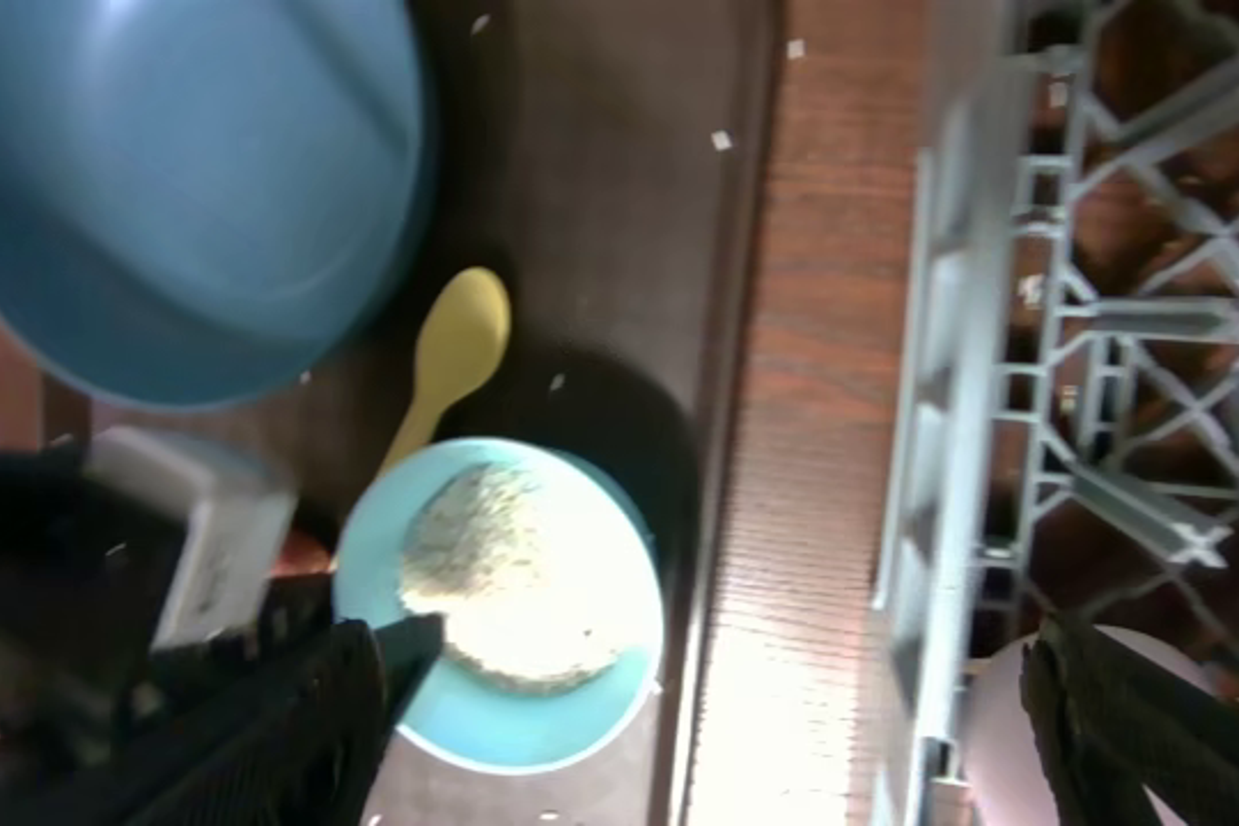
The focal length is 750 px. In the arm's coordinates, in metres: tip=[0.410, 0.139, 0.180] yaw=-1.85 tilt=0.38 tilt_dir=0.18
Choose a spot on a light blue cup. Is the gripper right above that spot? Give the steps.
Light blue cup: at (501, 733)
Going straight down, the gripper lands at: (780, 460)
Offset right in the picture ≈ -0.100 m
Offset up in the picture ≈ -0.102 m
Picture right, in the arm's axes = (cos(yaw), sin(yaw)) = (cos(-1.85), sin(-1.85)) = (-0.276, -0.961)
Picture up, in the arm's axes = (-sin(yaw), cos(yaw)) = (0.961, -0.276)
Move = offset right × picture right + offset up × picture up = -0.100 × (-0.276, -0.961) + (-0.102) × (0.961, -0.276) = (-0.070, 0.124) m
Target = tip + move = (0.410, 0.139) + (-0.070, 0.124) = (0.340, 0.263) m
Length of the move = √((-0.070)² + 0.124²) = 0.142 m
Lined up (within 0.02 m)? 0.142 ≥ 0.02, so no
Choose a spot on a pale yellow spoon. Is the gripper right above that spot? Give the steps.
Pale yellow spoon: at (464, 329)
Going straight down, the gripper lands at: (780, 460)
Offset right in the picture ≈ -0.120 m
Offset up in the picture ≈ 0.048 m
Picture right, in the arm's axes = (cos(yaw), sin(yaw)) = (cos(-1.85), sin(-1.85)) = (-0.276, -0.961)
Picture up, in the arm's axes = (-sin(yaw), cos(yaw)) = (0.961, -0.276)
Move = offset right × picture right + offset up × picture up = -0.120 × (-0.276, -0.961) + 0.048 × (0.961, -0.276) = (0.079, 0.102) m
Target = tip + move = (0.410, 0.139) + (0.079, 0.102) = (0.489, 0.241) m
Length of the move = √(0.079² + 0.102²) = 0.129 m
Lined up (within 0.02 m)? 0.129 ≥ 0.02, so no
